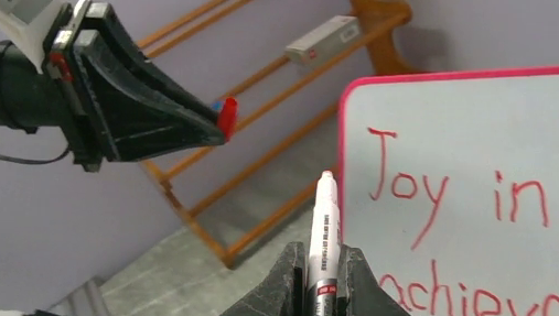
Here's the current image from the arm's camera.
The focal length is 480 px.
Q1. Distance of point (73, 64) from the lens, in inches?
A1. About 12.4in.

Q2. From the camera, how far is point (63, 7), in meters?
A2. About 0.335m.

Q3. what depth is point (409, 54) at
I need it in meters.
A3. About 0.955m.

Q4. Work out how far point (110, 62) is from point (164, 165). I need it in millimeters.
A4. About 450mm.

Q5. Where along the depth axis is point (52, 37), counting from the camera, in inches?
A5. About 12.5in.

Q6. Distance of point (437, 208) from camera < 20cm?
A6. No.

